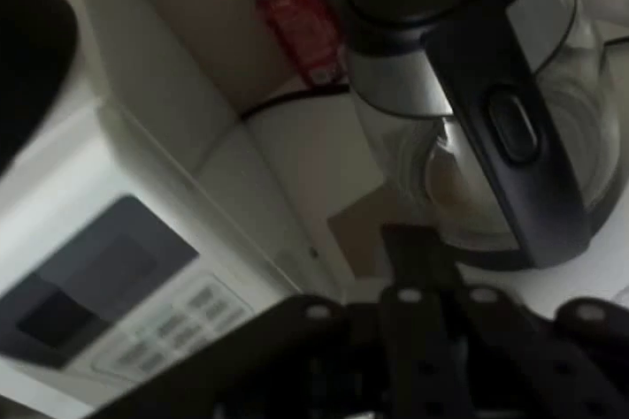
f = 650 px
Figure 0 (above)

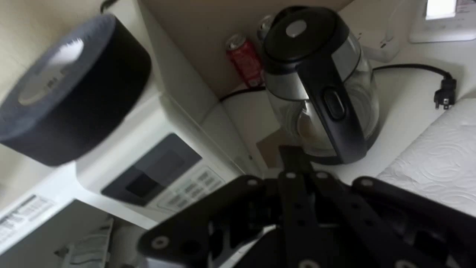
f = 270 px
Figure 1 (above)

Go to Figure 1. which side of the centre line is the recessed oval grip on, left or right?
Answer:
right
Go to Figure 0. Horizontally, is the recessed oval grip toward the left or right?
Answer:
right
